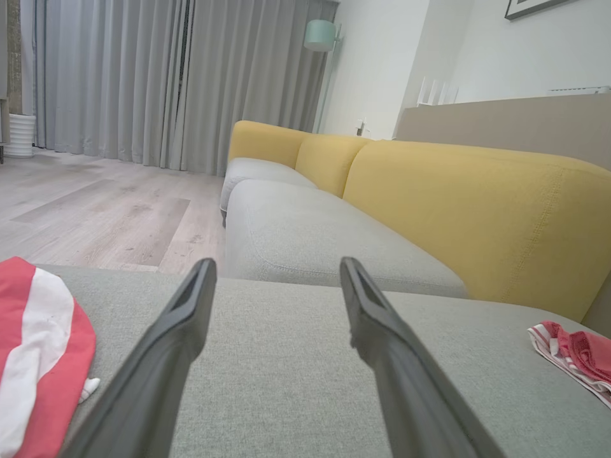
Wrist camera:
Question: Tell me how far it is between pixel [394, 192] and pixel [265, 312].
A. 0.66 m
B. 0.27 m
C. 1.03 m
D. 0.42 m
Answer: C. 1.03 m

Question: What depth does the camera see pixel [488, 65] at?
A. 0.91 m
B. 0.49 m
C. 3.18 m
D. 1.70 m
Answer: D. 1.70 m

Question: How far does pixel [78, 213] sit from pixel [579, 204]?
A. 1.98 m
B. 3.58 m
C. 1.10 m
D. 6.46 m
Answer: A. 1.98 m

